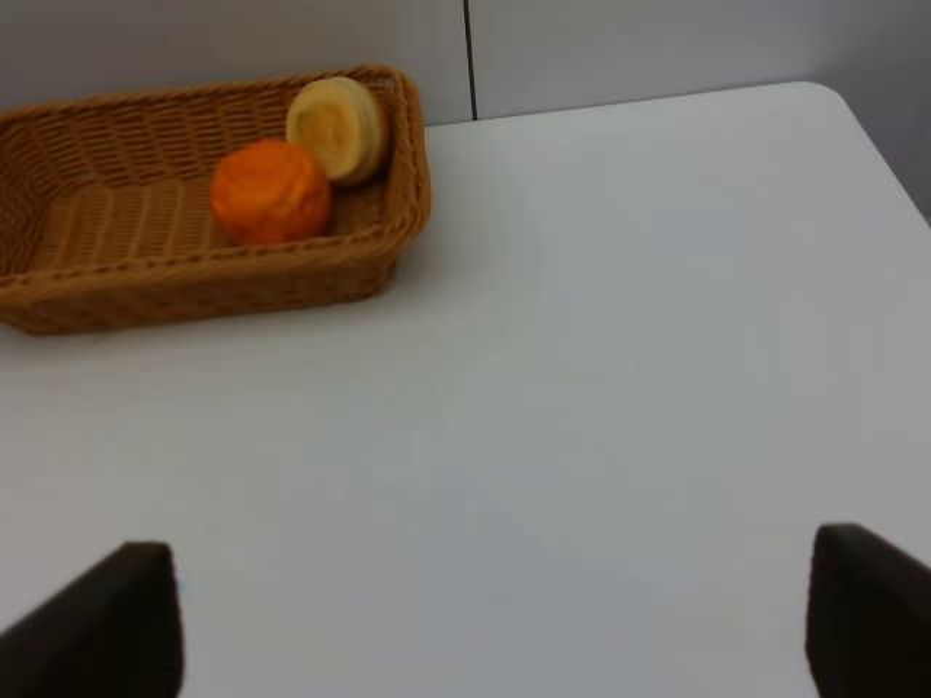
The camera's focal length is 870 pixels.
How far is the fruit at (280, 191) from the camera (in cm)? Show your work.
Real size ≈ 7.3 cm
Opposite edges: (210, 191), (330, 191)
Apparent size = 330 - 210 = 120 px
Distance from the camera = focal length · real size / apparent size = 870 · 7.3 / 120 = 52.9 cm
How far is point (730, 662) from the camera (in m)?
0.37
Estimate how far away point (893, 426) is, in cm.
45.1
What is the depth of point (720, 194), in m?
0.60
